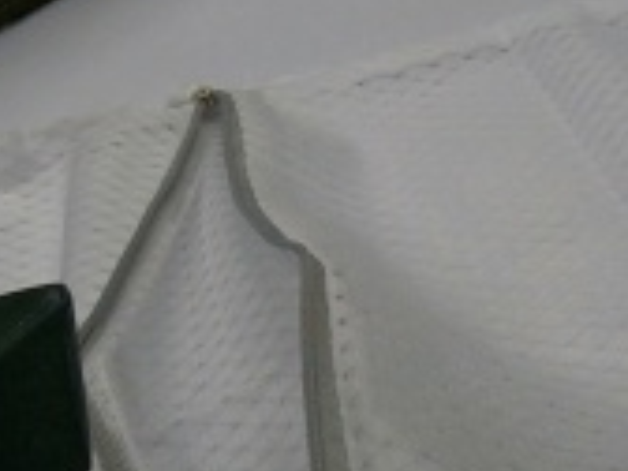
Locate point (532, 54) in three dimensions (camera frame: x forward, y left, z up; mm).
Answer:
(287, -79, 65)

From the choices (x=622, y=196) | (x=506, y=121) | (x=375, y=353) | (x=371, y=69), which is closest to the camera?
(x=375, y=353)

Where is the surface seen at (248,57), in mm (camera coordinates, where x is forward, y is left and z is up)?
(324, 24, 68)

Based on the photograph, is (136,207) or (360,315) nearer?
(360,315)

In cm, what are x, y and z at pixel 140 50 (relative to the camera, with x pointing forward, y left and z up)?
(34.2, 6.9, 7.4)

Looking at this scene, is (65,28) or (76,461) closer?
(76,461)

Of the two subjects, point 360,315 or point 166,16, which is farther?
point 166,16

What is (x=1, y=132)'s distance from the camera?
1.033ft

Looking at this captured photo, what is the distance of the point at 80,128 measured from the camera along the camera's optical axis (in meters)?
0.307

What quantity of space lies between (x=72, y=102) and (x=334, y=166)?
11.9cm

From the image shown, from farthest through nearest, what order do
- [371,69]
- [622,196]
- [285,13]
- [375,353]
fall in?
1. [285,13]
2. [371,69]
3. [622,196]
4. [375,353]

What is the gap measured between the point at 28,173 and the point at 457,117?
0.487 ft

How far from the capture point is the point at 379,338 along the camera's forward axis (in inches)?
7.83

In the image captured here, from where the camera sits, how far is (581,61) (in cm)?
27.8

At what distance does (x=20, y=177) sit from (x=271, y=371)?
0.455ft

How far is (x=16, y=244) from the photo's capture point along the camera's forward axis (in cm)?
26.5

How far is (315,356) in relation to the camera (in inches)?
7.79

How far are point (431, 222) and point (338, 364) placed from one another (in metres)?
0.060

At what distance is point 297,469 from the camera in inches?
7.09

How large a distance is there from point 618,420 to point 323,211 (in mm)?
106

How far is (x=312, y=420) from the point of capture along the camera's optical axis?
0.611ft

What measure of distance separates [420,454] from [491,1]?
0.210 metres

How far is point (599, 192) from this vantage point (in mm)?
229
